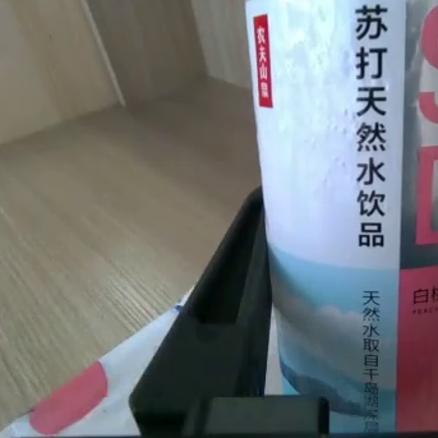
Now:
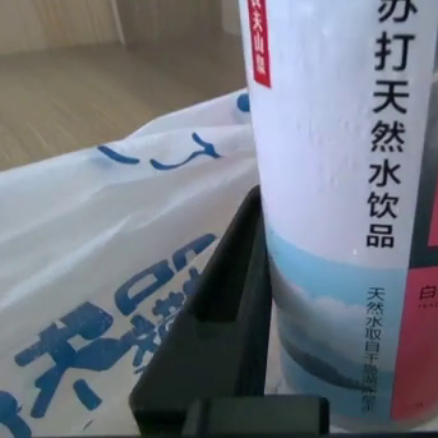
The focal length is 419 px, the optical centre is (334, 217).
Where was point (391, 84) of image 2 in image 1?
moved
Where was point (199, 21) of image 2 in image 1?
[186, 73]
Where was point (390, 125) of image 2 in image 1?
moved
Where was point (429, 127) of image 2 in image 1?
moved
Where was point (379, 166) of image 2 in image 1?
moved
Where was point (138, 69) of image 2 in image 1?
[146, 140]
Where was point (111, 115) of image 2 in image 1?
[137, 193]
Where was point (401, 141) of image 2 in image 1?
moved
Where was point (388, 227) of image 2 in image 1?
moved
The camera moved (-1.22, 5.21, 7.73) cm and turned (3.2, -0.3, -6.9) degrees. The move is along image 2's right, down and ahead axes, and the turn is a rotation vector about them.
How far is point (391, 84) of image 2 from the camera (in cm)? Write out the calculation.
Match in image 1: it moved, so can't triangulate
Depth by eye: about 6.2 cm
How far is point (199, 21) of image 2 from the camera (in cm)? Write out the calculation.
Match in image 1: (186, 73)
Lens distortion: small
Corrected for the turn = (186, 73) rotated by (-3.2, 0.3, 6.9) degrees = (208, 83)
Parallax in y = 83 - 21 = 62 px
Pixels from centre = 83 - 217 = -134 px
Depth = (focal length * move down - pixels from centre * move ahead) / parallax = (419 * 5.21 - (-134) * 7.73) / 62 = (2182.99 - (-1035.82)) / 62 = 3218.81 / 62 = 51.9 cm
